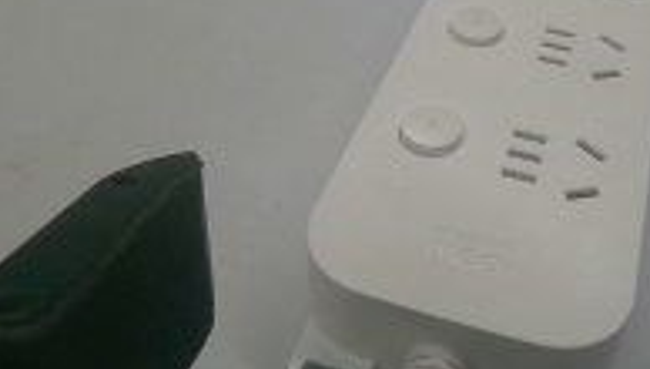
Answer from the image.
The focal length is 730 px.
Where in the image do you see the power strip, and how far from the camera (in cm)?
(521, 98), 17.2 centimetres
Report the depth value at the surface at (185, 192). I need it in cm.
~9.0 centimetres
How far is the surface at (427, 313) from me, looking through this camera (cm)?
~13.6 centimetres
